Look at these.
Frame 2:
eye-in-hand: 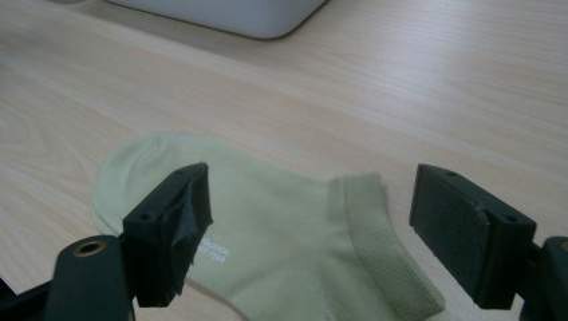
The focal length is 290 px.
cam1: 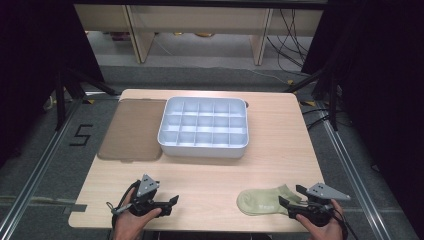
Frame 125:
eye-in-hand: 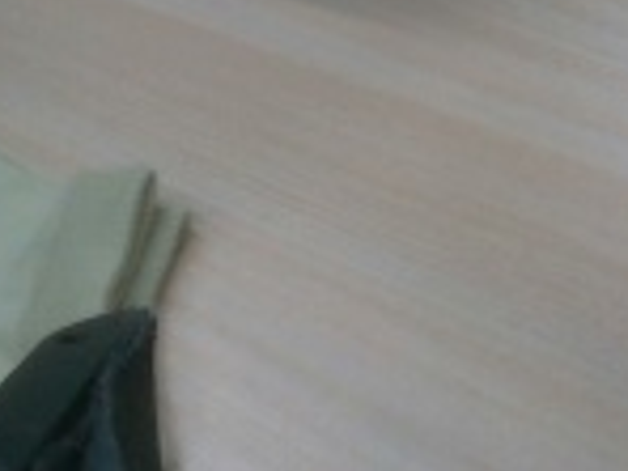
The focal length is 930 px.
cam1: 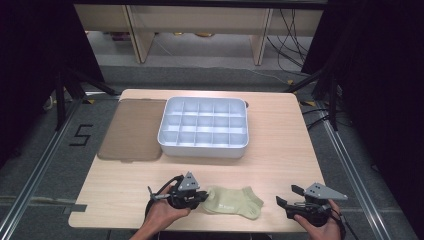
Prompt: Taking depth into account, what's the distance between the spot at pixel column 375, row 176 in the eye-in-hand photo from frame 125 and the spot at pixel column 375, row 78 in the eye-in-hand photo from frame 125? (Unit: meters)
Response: 0.035

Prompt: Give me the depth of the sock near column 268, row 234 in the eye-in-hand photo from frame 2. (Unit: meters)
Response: 0.152

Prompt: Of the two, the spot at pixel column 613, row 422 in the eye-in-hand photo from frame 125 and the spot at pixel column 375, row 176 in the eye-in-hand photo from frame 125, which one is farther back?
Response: spot at pixel column 375, row 176 in the eye-in-hand photo from frame 125

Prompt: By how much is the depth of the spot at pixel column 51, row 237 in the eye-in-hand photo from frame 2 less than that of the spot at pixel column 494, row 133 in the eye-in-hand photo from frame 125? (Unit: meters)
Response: 0.048

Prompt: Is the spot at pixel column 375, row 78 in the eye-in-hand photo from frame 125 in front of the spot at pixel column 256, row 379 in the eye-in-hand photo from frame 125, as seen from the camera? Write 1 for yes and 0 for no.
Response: 0

